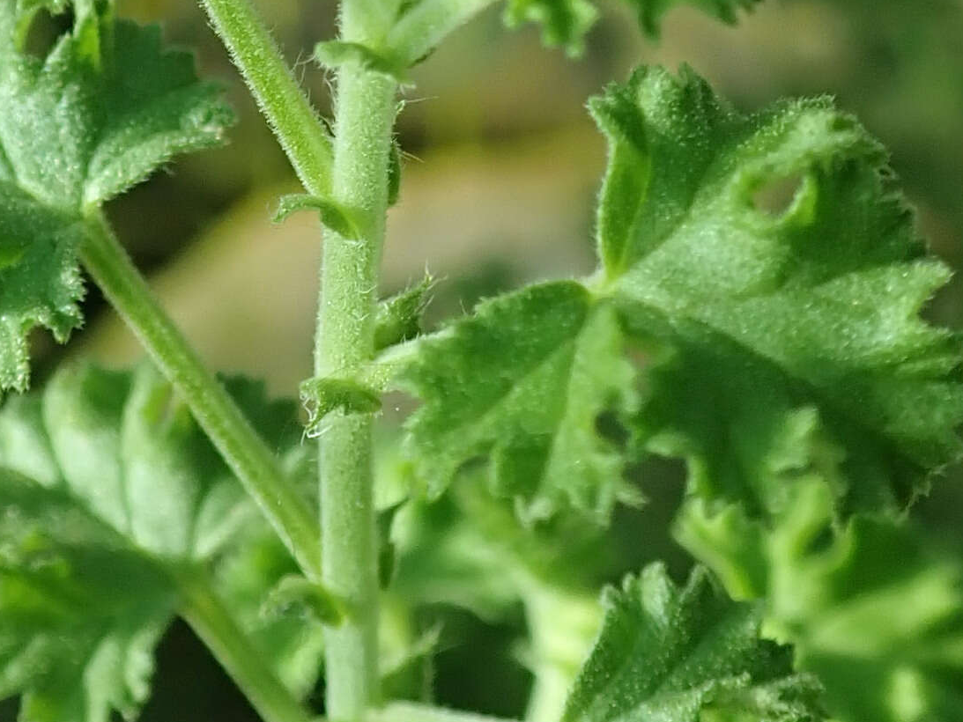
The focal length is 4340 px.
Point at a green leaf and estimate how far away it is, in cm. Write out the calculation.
Pixel: (709, 326)
Opposite edges: (415, 420), (937, 264)
Size in pixels = sqrt((937 - 415)**2 + (420 - 264)**2) = 545 px
Actual size ~ 3.7 cm
Distance = focal length * actual size / size in pixels = 4340 * 3.7 / 545 = 29.5 cm
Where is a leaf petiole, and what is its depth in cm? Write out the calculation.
Pixel: (198, 389)
Opposite edges: (85, 220), (318, 572)
Size in pixels = sqrt((318 - 85)**2 + (572 - 220)**2) = 422 px
Actual size ~ 3.0 cm
Distance = focal length * actual size / size in pixels = 4340 * 3.0 / 422 = 30.9 cm
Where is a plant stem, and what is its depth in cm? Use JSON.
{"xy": [351, 697], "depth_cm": 32.3}
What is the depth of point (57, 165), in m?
0.31
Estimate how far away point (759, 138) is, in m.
0.30
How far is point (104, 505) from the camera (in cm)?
34.4
